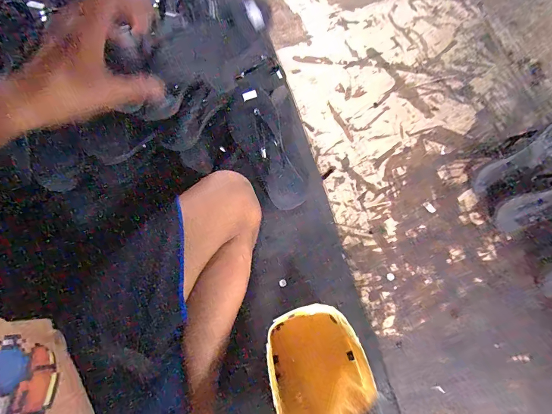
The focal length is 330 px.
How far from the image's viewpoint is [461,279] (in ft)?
1.841

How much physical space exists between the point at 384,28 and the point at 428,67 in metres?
0.146

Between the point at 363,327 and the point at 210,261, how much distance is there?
0.889 ft

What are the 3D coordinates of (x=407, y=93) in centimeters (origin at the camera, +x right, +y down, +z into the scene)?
(28.3, -24.5, 71.3)

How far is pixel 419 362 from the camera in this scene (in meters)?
0.515

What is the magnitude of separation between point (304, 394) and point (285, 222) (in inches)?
10.53

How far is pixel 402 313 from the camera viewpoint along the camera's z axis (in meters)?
0.543

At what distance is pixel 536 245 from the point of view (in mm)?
566

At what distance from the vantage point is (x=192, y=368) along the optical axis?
443 mm

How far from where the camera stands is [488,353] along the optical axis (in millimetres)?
514

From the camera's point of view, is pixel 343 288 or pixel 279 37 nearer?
pixel 343 288

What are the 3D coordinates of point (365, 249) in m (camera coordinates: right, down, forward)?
(0.160, 0.075, 0.591)

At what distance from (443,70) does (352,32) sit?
22.8 cm

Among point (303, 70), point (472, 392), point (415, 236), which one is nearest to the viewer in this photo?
point (472, 392)

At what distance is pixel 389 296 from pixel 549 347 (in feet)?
0.787

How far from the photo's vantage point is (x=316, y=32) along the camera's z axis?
79.7cm

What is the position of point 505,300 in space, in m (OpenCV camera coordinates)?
(0.371, 0.151, 0.538)

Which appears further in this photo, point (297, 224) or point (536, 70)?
point (536, 70)

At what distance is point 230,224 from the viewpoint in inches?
19.61

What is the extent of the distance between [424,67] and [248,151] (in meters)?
0.462

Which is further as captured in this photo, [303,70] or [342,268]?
[303,70]

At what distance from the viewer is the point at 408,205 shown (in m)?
0.621

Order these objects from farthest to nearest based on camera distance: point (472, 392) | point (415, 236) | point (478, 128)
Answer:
point (478, 128) → point (415, 236) → point (472, 392)
